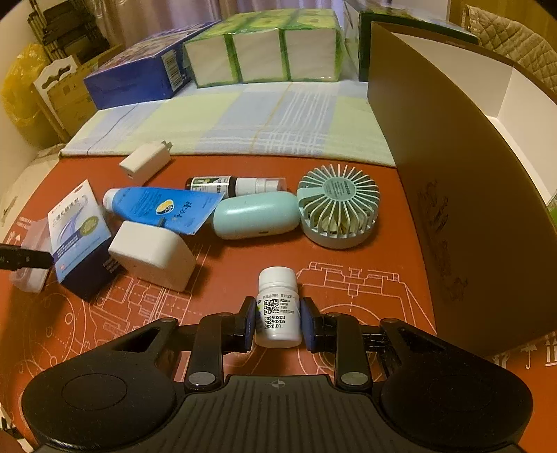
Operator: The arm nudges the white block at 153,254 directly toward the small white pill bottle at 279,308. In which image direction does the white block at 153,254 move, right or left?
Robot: right
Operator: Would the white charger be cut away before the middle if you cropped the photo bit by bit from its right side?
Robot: no
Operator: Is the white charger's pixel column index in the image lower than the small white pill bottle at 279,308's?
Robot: yes
